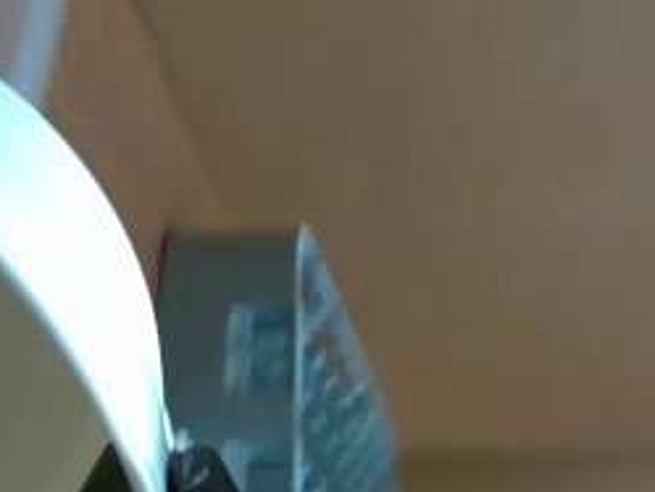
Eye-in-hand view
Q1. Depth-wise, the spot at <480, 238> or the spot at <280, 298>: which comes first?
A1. The spot at <280, 298>

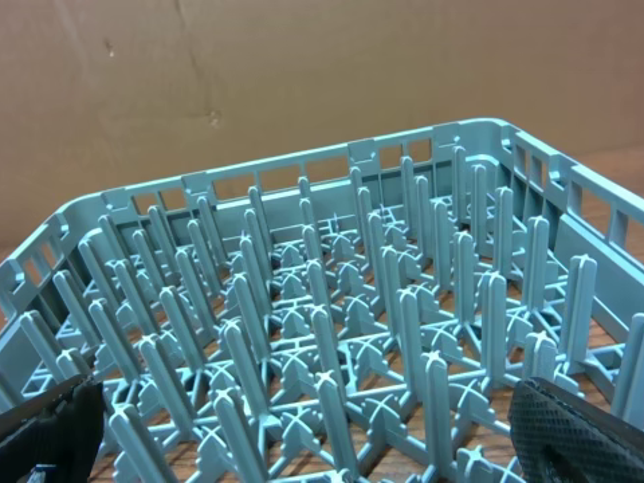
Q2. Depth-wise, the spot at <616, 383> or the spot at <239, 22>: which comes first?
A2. The spot at <616, 383>

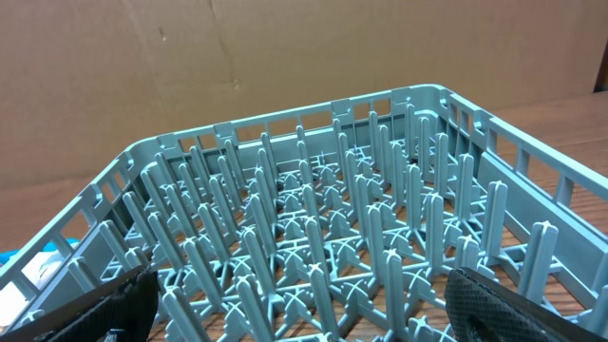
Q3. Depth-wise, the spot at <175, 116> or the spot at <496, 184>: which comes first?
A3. The spot at <496, 184>

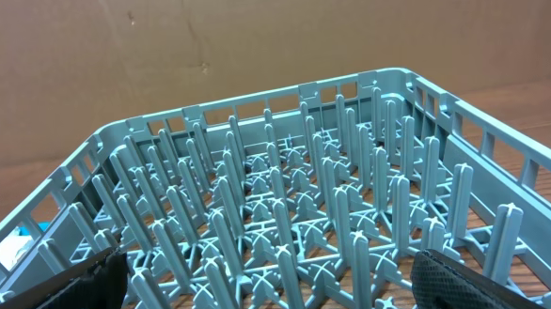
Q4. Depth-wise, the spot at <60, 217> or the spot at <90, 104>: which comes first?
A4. The spot at <60, 217>

